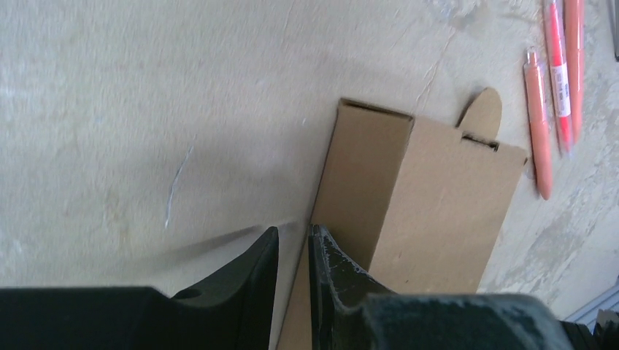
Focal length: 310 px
Question: Estimate depth: the spot at pixel [367, 304]. A rough figure will do. Spell it out.
Answer: Thirty-four millimetres.

Question: Which of the spot at pixel [39, 119] or the spot at pixel [183, 227] is the shorter distance from the camera?
Answer: The spot at pixel [39, 119].

Question: Find the depth of the spot at pixel [110, 142]. A rough figure will do. Spell it out.
Answer: One hundred sixteen millimetres.

Question: Can you estimate how far the spot at pixel [39, 119] is from the spot at pixel [285, 135]? A rough figure will do. Spell it out.
Answer: Ninety-one millimetres.

Question: Find the distance between the spot at pixel [469, 211] and the camera. A rough figure will do. Spell it out.
Answer: One hundred fifty millimetres.

Question: Depth reading at the spot at pixel [285, 135]? A rough figure will do. Spell it out.
Answer: One hundred forty-nine millimetres.

